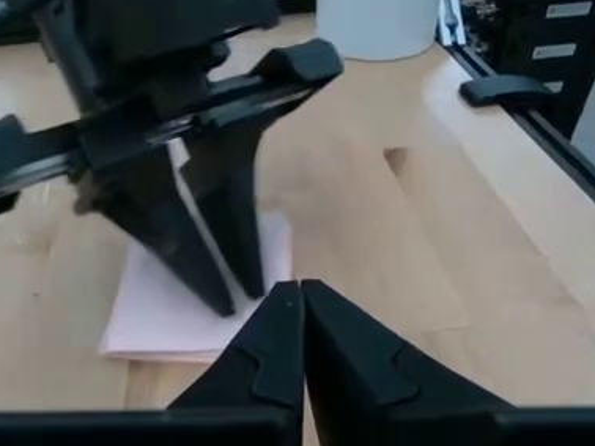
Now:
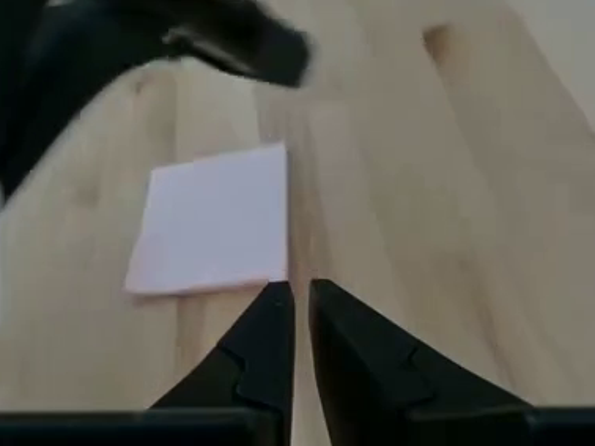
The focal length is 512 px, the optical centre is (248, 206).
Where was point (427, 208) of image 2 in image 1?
[393, 290]
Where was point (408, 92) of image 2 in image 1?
[372, 194]
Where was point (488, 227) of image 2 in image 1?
[450, 311]
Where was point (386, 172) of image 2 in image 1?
[354, 256]
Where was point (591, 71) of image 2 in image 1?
[524, 197]
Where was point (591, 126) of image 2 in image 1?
[529, 238]
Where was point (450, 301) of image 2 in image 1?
hidden
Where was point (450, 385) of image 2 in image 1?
on the gripper
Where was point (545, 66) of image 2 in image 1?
[487, 189]
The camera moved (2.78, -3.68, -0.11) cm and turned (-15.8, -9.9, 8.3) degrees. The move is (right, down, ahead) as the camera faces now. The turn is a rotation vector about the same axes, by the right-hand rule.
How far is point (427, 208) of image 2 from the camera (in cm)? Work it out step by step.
Match in image 1: (393, 290)
Lens distortion: small
With the camera's turn undone = (393, 290) rotated by (15.8, 9.9, -8.3) degrees = (495, 119)
Disparity in y = 119 - 208 = -89 px
Pixels from centre = 119 - 206 = -87 px
Depth = (focal length * move down - pixels from centre * move ahead) / disparity = (512 * (-3.68) - (-87) * (-0.11)) / (-89) = (-1884.16 - 9.57) / (-89) = -1893.73 / (-89) = 21.3 cm
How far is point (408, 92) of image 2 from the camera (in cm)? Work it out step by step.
Match in image 1: (372, 194)
Lens distortion: small
With the camera's turn undone = (372, 194) rotated by (15.8, 9.9, -8.3) degrees = (466, 16)
Disparity in y = 16 - 92 = -76 px
Pixels from centre = 16 - 206 = -190 px
Depth = (focal length * move down - pixels from centre * move ahead) / disparity = (512 * (-3.68) - (-190) * (-0.11)) / (-76) = (-1884.16 - 20.9) / (-76) = -1905.06 / (-76) = 25.1 cm
